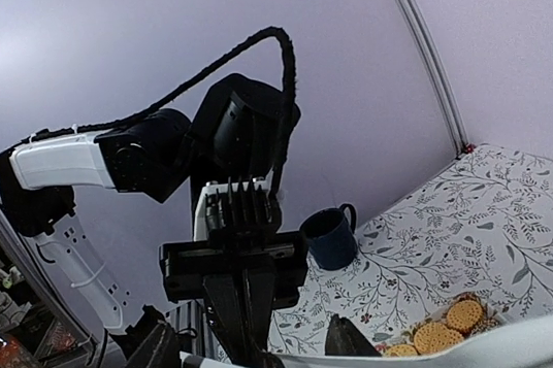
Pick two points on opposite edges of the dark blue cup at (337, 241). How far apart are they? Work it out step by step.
True size ~ 11.0 cm
Edges: (323, 210), (348, 264)
Size in the image = sqrt((348 - 323)**2 + (264 - 210)**2) = 60 px
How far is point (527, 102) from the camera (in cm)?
49.9
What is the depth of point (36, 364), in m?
0.63
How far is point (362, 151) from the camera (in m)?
0.73
